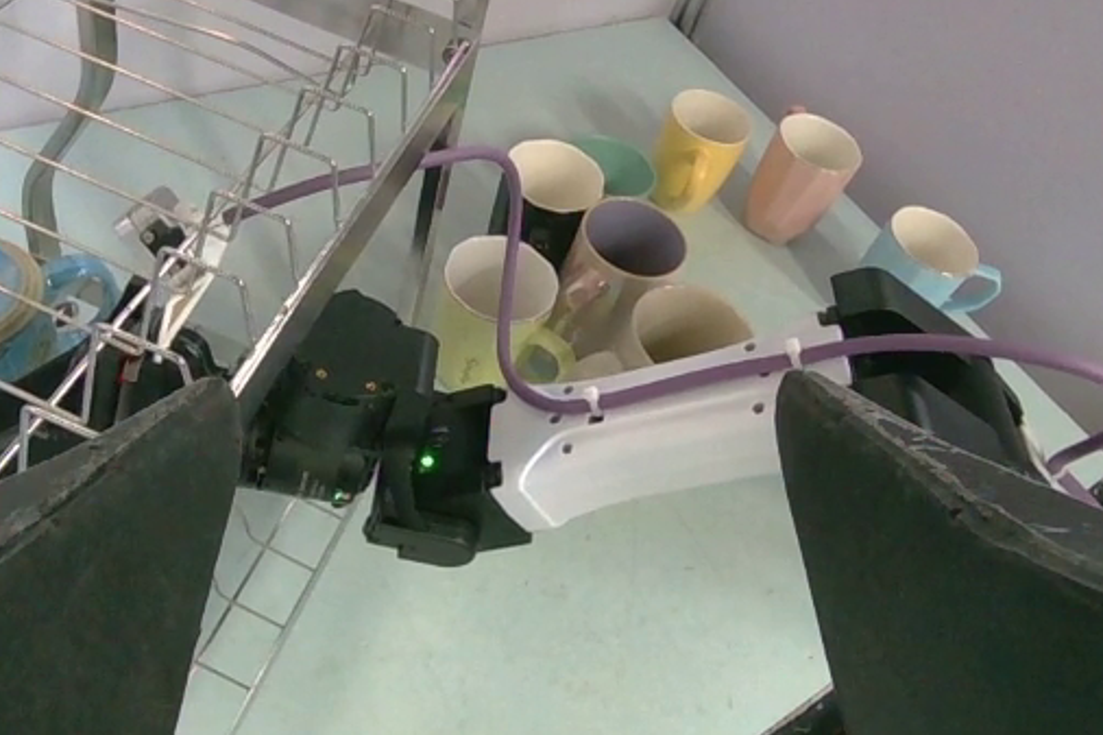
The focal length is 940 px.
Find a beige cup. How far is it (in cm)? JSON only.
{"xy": [811, 155], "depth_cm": 89.2}
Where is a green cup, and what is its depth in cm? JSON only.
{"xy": [626, 166], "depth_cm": 88.1}
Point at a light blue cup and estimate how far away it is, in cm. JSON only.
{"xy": [920, 249], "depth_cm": 82.4}
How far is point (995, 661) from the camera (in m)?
0.082
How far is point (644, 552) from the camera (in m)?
0.678
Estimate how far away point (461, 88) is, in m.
0.399
